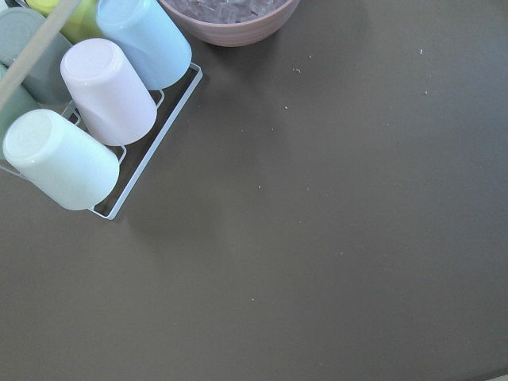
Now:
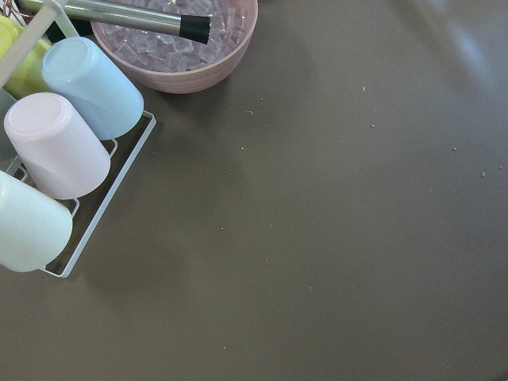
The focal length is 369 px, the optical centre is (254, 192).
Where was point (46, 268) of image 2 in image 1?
[94, 209]
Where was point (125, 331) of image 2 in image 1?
[162, 274]
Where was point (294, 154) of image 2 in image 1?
[340, 117]
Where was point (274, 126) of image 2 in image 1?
[321, 86]
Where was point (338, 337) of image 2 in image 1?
[365, 302]
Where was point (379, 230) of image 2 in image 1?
[420, 202]
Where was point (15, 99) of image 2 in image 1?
[71, 44]
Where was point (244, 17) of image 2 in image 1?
out of view
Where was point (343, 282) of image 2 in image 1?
[376, 250]
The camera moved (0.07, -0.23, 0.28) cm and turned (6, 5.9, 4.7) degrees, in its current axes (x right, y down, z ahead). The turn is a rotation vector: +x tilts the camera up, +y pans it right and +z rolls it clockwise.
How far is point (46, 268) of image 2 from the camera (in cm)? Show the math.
In image 1: (94, 209)
Lens distortion: small
Corrected for the turn = (94, 209) rotated by (-6, -5.9, -4.7) degrees = (48, 266)
Disparity in x = 48 - 46 = 2 px, too small to triangulate
Depth by eye ≈ 41.8 cm
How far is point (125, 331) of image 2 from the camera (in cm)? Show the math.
In image 1: (162, 274)
Lens distortion: small
Corrected for the turn = (162, 274) rotated by (-6, -5.9, -4.7) degrees = (126, 328)
Disparity in y = 328 - 331 = -3 px, too small to triangulate
Depth by eye ≈ 40.4 cm
